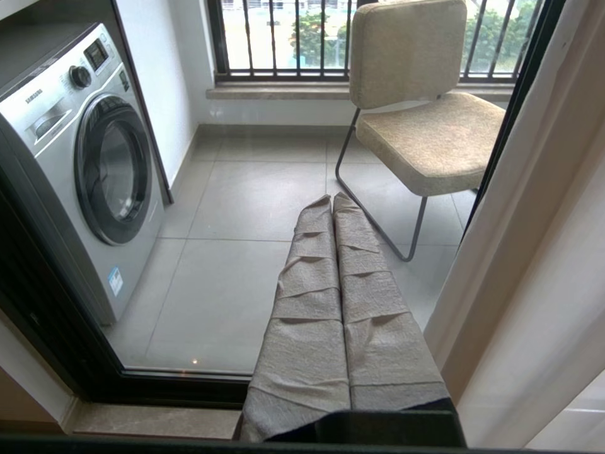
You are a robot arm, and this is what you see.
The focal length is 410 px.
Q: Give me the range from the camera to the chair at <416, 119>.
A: Roughly 162 centimeters.
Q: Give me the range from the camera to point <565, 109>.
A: Roughly 34 centimeters.
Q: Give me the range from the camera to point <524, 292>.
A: Roughly 53 centimeters.
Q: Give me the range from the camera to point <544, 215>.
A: Roughly 43 centimeters.
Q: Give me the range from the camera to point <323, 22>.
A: Roughly 194 centimeters.
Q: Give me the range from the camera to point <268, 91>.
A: Roughly 203 centimeters.
